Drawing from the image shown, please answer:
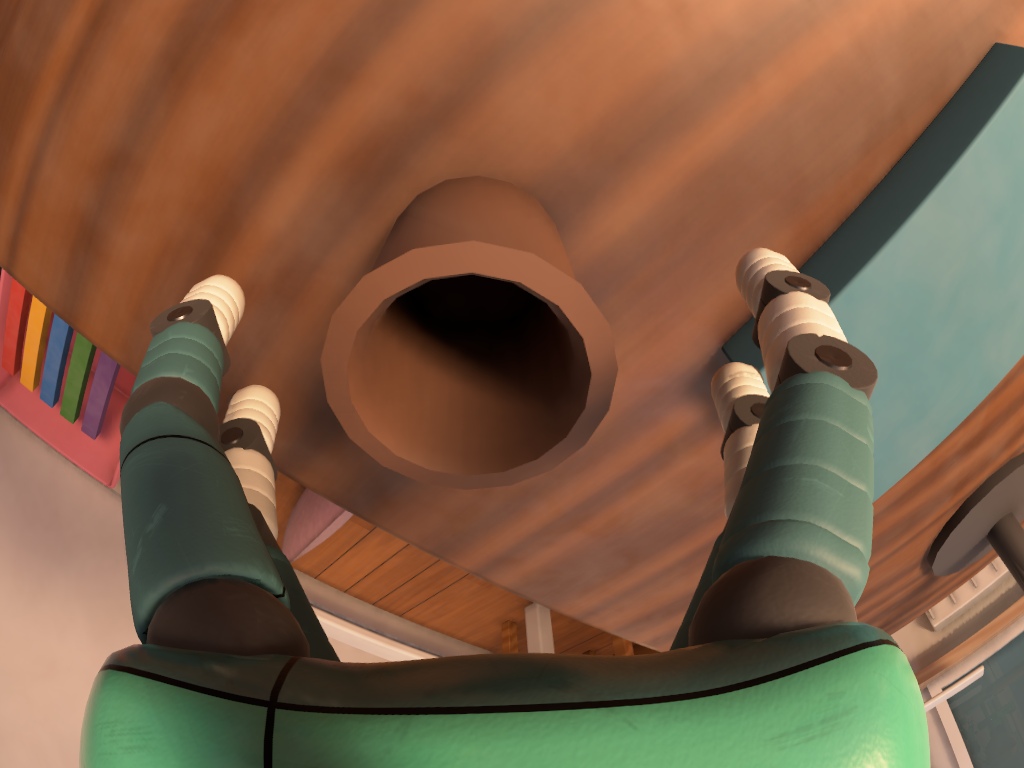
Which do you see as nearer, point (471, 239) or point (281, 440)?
point (471, 239)

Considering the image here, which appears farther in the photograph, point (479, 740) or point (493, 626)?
point (493, 626)

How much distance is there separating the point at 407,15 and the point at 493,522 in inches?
10.03

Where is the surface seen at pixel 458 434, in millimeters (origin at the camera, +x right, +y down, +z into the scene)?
(-16, 15, 154)

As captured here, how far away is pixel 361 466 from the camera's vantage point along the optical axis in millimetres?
258

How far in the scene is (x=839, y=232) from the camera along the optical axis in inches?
7.41

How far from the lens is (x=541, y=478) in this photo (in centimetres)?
26.8

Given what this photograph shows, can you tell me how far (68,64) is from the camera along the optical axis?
0.415ft

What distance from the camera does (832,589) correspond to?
0.135ft

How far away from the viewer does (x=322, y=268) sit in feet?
0.639

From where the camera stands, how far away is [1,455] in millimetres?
948

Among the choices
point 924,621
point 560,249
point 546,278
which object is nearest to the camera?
point 546,278

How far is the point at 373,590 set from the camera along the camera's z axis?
1639 millimetres

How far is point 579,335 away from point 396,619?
1893mm

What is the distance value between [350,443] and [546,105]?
0.595 ft

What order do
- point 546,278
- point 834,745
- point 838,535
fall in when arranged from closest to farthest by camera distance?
point 834,745, point 838,535, point 546,278

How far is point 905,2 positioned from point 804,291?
0.179 meters

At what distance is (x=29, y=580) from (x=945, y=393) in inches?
67.83

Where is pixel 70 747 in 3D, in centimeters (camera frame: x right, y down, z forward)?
(-106.3, 87.5, 66.6)

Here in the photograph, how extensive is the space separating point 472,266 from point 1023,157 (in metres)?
0.259

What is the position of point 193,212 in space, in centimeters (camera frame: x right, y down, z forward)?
(-13.2, -7.1, 17.5)

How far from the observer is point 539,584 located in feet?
1.079

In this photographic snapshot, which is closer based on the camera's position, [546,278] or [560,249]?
[546,278]
